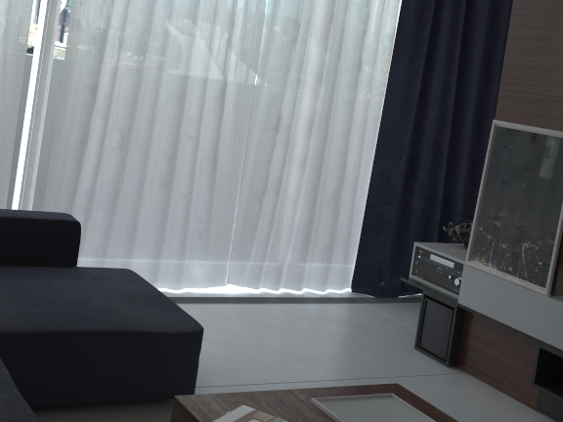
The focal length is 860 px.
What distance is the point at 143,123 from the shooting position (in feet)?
14.9

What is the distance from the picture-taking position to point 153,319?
10.8 ft

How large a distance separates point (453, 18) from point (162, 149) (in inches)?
82.2

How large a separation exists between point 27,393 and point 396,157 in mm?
3022

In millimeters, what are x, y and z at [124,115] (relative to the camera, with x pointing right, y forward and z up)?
(-818, 4450, 493)

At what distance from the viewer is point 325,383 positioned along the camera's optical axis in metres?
3.84

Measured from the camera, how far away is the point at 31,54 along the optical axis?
14.1 ft

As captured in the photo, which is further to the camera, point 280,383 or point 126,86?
point 126,86

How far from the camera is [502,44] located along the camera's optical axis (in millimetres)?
5620

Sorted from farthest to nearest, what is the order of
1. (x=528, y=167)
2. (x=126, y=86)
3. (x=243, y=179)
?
(x=243, y=179) → (x=126, y=86) → (x=528, y=167)

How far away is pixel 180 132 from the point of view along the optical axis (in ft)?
15.1

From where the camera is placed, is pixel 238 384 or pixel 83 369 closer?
pixel 83 369

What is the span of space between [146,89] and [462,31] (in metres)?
2.21

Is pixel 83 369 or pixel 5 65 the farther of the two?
pixel 5 65

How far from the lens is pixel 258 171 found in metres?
4.95

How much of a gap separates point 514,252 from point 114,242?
6.62 ft

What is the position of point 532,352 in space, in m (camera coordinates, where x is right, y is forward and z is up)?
(1.09, 3.97, -0.60)

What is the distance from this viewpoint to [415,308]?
5.36m

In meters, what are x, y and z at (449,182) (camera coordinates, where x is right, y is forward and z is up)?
(1.08, 5.70, 0.19)

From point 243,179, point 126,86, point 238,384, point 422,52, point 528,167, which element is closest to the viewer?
point 238,384

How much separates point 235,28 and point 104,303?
198 centimetres

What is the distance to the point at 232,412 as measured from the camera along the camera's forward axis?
96.0 inches

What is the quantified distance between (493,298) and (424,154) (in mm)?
1596
